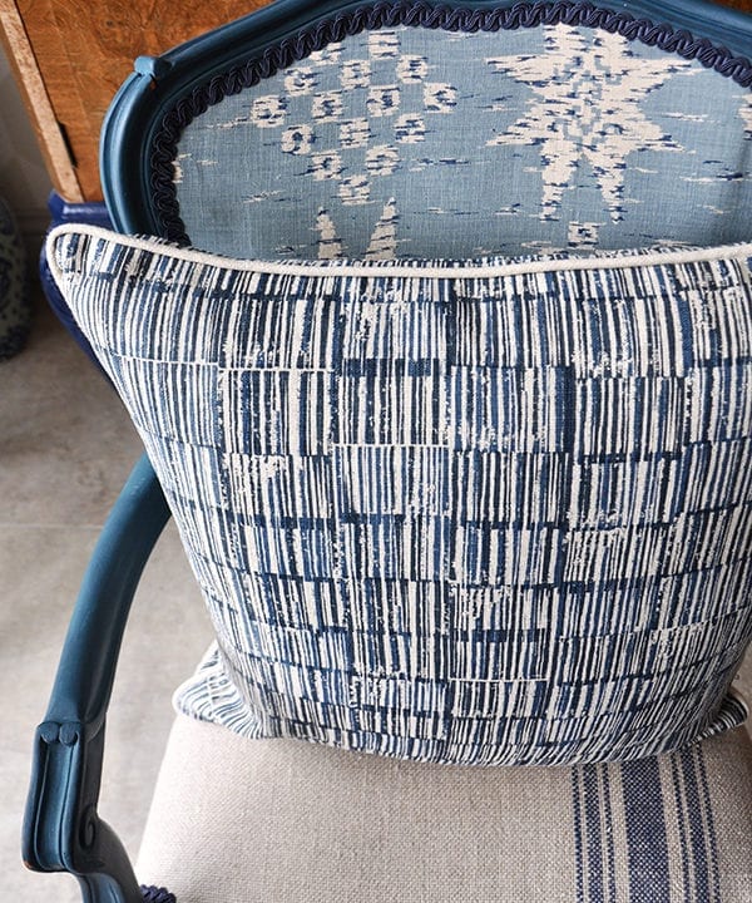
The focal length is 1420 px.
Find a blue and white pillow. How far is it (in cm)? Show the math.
Position in the image: (450, 487)
Opposite edges: (59, 286), (751, 592)
Apparent size = √((751 − 59)² + (592 − 286)²) = 757 px
Real size ≈ 49.0 cm
Distance = focal length × real size / apparent size = 1420 × 49.0 / 757 = 91.9 cm
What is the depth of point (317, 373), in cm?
89.2
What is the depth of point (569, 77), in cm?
102.1
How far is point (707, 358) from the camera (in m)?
0.87
